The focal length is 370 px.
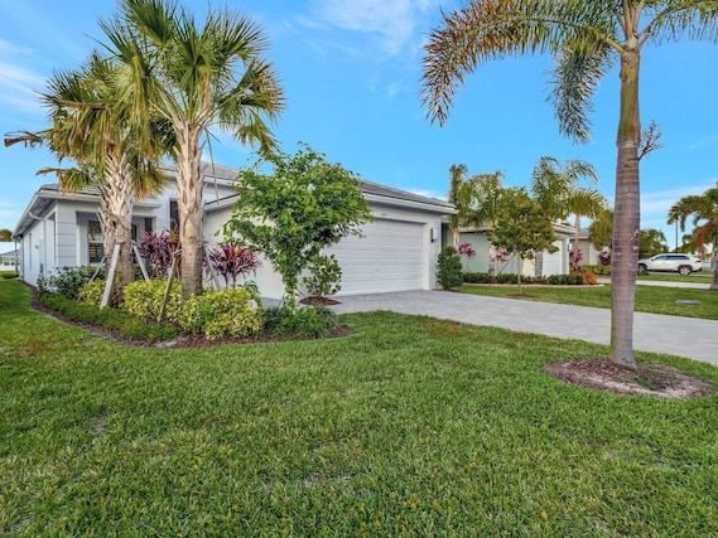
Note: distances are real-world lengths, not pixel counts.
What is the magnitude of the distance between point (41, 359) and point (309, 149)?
16.2ft

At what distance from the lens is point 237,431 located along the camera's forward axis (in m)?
2.79

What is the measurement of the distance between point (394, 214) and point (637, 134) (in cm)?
903

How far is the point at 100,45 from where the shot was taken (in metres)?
6.08

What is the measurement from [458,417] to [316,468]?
129cm

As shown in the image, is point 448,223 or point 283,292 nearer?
point 283,292

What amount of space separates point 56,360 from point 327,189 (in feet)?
14.4

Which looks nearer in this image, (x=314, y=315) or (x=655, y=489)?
(x=655, y=489)

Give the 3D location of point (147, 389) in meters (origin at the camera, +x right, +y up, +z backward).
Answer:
(-2.09, -1.19, -3.63)

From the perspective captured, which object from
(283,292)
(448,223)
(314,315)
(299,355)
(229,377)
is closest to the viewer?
(229,377)

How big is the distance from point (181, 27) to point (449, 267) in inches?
443

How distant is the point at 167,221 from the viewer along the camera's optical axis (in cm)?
1402

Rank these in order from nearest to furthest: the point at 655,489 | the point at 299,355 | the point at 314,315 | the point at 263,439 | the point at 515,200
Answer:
the point at 655,489
the point at 263,439
the point at 299,355
the point at 314,315
the point at 515,200

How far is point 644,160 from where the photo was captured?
398 centimetres

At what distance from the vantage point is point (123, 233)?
8.57m

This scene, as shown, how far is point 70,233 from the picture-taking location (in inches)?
478

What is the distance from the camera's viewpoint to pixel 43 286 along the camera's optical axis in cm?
1238

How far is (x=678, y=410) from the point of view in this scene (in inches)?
129

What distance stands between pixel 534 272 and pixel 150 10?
1938 centimetres

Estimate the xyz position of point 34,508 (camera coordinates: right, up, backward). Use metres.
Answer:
(-1.73, -1.28, -1.96)

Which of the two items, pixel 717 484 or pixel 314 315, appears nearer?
pixel 717 484

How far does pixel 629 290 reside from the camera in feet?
13.2

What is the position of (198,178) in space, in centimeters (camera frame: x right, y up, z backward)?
(-285, 161, -655)
